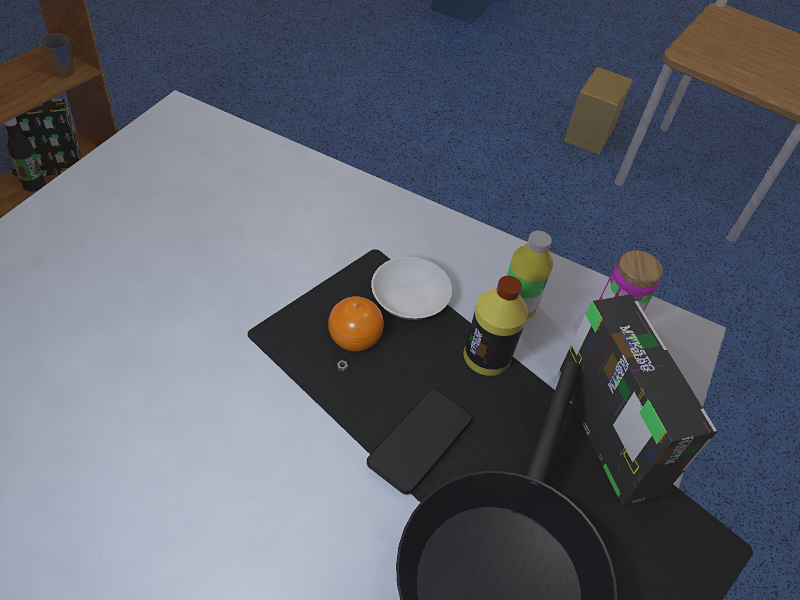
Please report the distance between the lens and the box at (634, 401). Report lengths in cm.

I'd estimate 83.8cm.

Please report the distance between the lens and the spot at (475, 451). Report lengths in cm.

I'd estimate 93.1cm.

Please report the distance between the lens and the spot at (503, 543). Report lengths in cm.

I'd estimate 85.3cm.

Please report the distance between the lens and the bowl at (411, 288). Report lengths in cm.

I'd estimate 109.0cm.

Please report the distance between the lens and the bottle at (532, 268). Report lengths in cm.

I'd estimate 99.9cm.

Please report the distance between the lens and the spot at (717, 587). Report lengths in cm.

I'd estimate 84.8cm.

